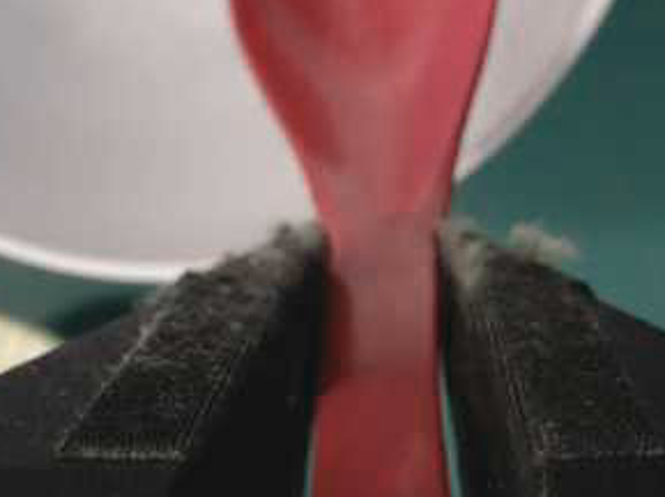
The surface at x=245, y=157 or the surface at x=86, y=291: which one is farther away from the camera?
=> the surface at x=86, y=291
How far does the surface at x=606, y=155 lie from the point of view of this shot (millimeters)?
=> 272 millimeters
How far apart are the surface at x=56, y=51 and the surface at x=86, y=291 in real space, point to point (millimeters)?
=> 58 millimeters
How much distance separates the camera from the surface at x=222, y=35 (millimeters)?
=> 263 millimeters
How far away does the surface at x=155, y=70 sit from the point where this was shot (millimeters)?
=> 259 millimeters
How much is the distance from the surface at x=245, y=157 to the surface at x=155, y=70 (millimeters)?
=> 33 millimeters
